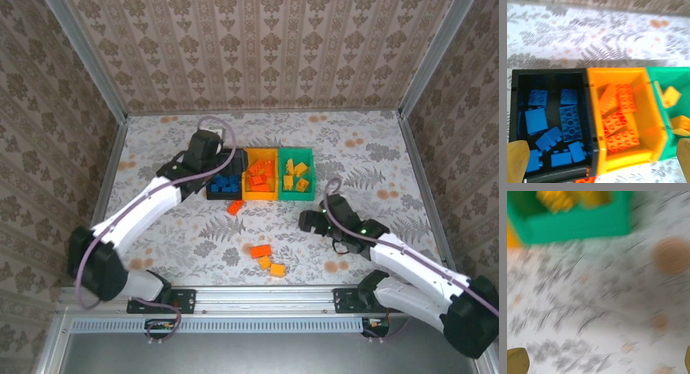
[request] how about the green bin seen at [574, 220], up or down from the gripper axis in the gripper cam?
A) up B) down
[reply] A
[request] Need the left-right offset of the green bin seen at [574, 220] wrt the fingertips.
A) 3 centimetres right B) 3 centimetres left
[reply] B
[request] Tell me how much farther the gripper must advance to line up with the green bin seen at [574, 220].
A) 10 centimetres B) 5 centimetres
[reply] A
